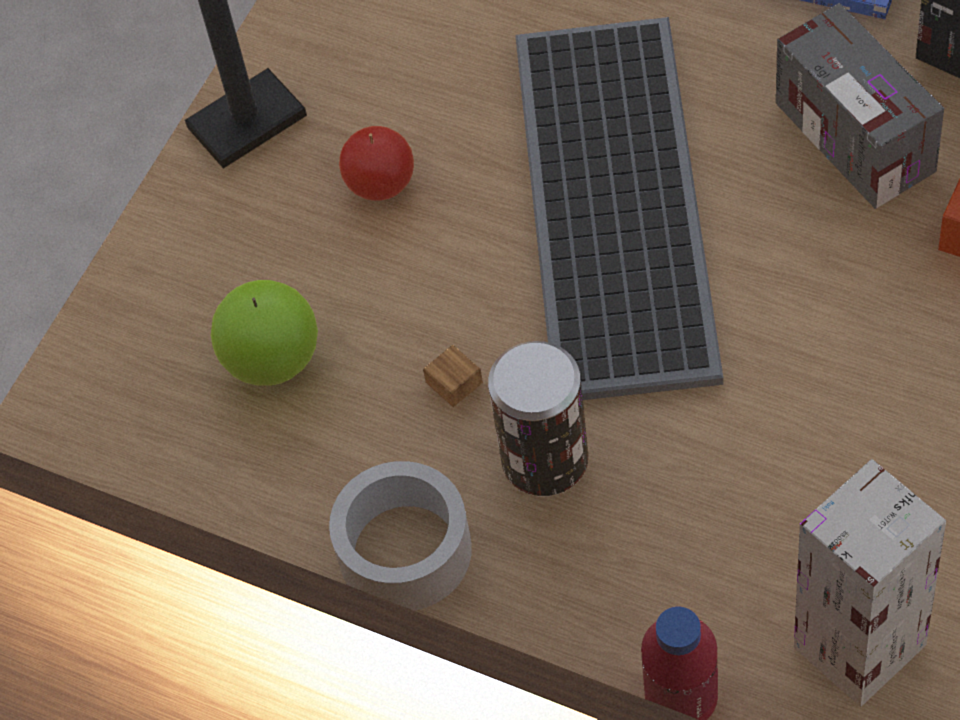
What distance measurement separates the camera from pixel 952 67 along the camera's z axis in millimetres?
1951

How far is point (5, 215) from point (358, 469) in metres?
1.28

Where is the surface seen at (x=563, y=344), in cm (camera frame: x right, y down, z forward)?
(6.4, -1.2, 183.7)

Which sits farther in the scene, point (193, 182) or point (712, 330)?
point (193, 182)

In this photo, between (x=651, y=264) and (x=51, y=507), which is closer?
(x=51, y=507)

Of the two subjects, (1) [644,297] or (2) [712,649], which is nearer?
(2) [712,649]

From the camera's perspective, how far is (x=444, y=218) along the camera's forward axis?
1.93 metres

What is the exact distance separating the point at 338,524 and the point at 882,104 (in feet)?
1.75

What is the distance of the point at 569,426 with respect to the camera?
171.4cm

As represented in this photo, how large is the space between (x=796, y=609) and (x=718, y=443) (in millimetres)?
189

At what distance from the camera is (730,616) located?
1.72 m

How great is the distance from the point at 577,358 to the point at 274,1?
0.47 meters

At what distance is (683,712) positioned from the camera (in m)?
1.65

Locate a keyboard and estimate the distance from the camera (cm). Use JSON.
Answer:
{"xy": [617, 209], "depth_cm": 190.3}

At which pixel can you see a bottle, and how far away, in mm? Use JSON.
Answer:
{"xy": [681, 663], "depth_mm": 1605}

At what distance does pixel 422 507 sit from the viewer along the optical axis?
5.877 feet

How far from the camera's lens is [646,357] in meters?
1.82

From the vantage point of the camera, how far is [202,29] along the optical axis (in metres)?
3.10

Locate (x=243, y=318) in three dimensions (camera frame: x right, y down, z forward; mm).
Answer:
(-179, -31, 1808)
